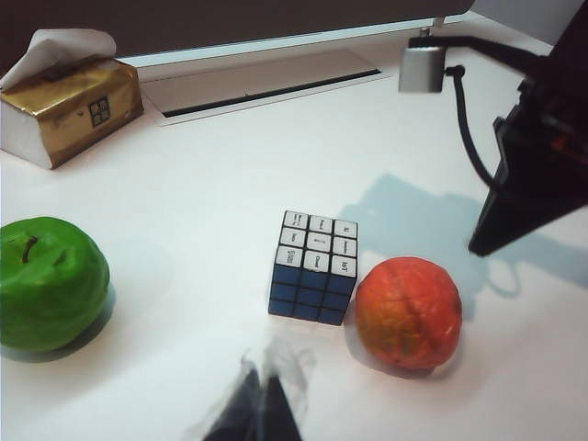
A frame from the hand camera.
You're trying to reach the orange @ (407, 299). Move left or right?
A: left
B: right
B: right
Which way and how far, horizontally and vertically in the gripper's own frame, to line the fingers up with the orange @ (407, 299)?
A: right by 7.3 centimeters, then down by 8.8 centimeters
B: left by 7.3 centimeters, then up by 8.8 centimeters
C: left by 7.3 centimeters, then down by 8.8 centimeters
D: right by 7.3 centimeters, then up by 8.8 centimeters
A: right by 7.3 centimeters, then down by 8.8 centimeters
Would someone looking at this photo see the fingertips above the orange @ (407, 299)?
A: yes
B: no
B: no
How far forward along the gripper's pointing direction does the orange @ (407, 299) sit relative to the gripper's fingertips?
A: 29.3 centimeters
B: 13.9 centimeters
B: 13.9 centimeters
